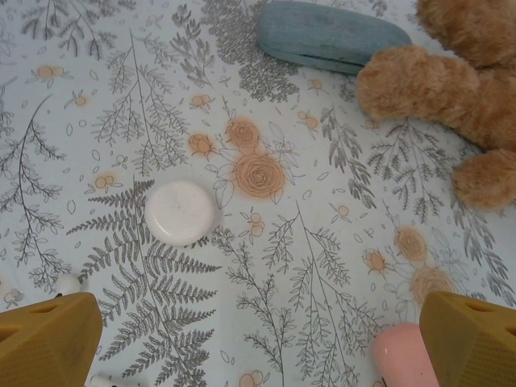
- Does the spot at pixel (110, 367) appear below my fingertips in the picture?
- Yes.
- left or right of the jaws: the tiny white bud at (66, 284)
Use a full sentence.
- To center on the tiny white bud at (66, 284), the arm must translate left.
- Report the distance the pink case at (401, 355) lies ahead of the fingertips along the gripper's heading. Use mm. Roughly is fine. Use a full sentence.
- Along where the gripper points, the separation between its tips and the pink case at (401, 355) is 75 millimetres.
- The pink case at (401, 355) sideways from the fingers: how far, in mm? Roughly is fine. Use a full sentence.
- The horizontal offset in the image from the tool tip to the pink case at (401, 355) is 97 millimetres to the right.
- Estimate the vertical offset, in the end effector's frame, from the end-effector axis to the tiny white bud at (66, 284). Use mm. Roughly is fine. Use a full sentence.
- In the gripper's own frame, the vertical correction needed to align with the tiny white bud at (66, 284) is 73 millimetres down.
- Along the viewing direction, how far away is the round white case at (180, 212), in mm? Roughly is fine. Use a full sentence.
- In this image, the depth of the round white case at (180, 212) is roughly 231 millimetres.
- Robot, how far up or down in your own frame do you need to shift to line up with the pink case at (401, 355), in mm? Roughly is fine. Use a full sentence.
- In the gripper's frame, the pink case at (401, 355) sits relative to its pointing line, up or down, at 123 millimetres down.
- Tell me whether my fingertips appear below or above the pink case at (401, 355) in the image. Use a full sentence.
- The fingertips appear above the pink case at (401, 355) in the image.
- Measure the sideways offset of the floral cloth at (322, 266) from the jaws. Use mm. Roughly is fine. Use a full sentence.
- The arm's lateral step to align the jaws with the floral cloth at (322, 266) is 50 millimetres to the right.
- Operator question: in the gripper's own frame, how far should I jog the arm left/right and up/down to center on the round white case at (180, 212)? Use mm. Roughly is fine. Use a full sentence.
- The in-plane displacement from the gripper axis to the round white case at (180, 212) amounts to 58 millimetres to the left and 43 millimetres down.
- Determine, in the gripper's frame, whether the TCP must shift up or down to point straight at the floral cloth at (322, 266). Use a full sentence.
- In the tool frame, the vertical direction toward the floral cloth at (322, 266) is down.
